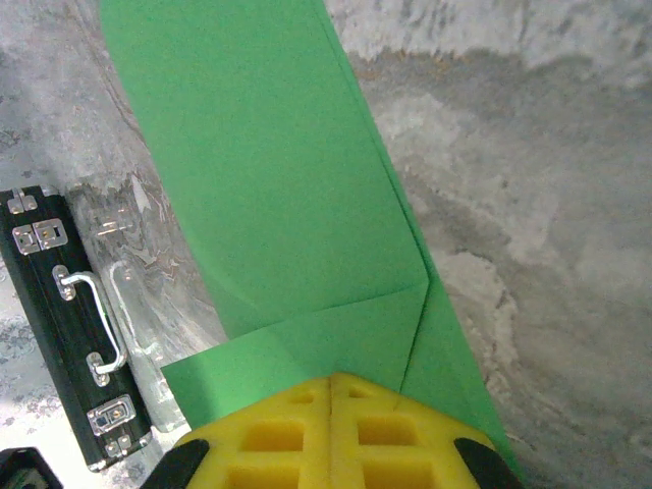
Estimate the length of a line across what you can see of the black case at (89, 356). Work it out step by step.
Actual span ≈ 29.1 cm
Endpoints: (22, 189), (129, 454)
Span in pixels = √((129 - 22)² + (454 - 189)²) = 286 px
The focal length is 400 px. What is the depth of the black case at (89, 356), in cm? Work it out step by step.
Depth = focal length × actual span / span in pixels = 400 × 29.1 / 286 = 40.7 cm
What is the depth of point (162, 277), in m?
0.197
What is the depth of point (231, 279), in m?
0.129
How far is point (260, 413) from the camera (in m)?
0.072
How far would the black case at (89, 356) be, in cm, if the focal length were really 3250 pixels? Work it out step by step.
Depth = focal length × actual span / span in pixels = 3250 × 29.1 / 286 = 330.7 cm
